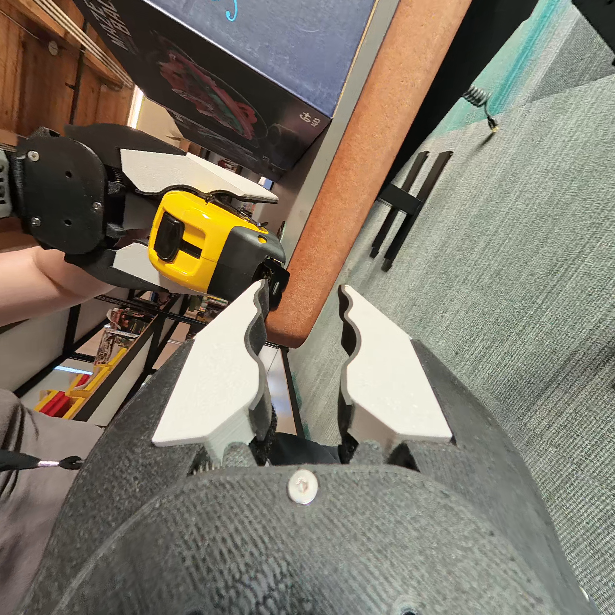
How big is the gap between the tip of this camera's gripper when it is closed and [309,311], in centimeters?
2.0

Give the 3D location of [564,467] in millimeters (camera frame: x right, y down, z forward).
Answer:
(551, 344, 553)

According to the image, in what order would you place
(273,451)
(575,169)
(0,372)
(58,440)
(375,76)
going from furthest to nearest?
(0,372) > (575,169) > (273,451) > (58,440) > (375,76)

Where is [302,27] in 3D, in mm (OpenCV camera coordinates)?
(-3, -164, 151)

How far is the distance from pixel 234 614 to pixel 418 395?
2.30 inches

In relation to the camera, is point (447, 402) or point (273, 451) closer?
point (447, 402)

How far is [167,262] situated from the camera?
152 millimetres

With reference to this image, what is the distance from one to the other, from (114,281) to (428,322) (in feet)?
3.426

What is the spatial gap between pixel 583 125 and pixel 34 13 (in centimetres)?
454.6

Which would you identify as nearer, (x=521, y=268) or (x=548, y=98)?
(x=521, y=268)

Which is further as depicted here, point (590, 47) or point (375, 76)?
point (590, 47)

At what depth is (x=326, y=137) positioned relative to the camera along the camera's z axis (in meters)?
0.168

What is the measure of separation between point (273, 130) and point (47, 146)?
154 mm

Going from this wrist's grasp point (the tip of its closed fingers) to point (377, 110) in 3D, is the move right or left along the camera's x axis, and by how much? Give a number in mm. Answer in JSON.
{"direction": "right", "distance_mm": 37}

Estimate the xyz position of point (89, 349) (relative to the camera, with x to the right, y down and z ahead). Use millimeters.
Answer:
(-1915, 373, 2270)

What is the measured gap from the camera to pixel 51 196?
0.554 feet

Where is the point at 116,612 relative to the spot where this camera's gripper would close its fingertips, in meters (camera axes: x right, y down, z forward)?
(-0.026, 0.057, -0.116)

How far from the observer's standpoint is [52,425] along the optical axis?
35.3 cm

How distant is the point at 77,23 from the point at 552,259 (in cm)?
500.5

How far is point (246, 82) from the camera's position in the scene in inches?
6.54

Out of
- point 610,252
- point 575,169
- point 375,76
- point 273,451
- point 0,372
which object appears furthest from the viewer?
point 0,372

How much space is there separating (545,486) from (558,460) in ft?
0.215

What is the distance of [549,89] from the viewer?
2.862 ft

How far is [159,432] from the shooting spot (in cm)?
6.4

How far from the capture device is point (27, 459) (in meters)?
0.265

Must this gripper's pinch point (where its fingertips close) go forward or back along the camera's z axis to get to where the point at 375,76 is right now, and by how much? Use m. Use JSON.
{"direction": "back", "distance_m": 0.029}

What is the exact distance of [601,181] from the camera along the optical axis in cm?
65.9
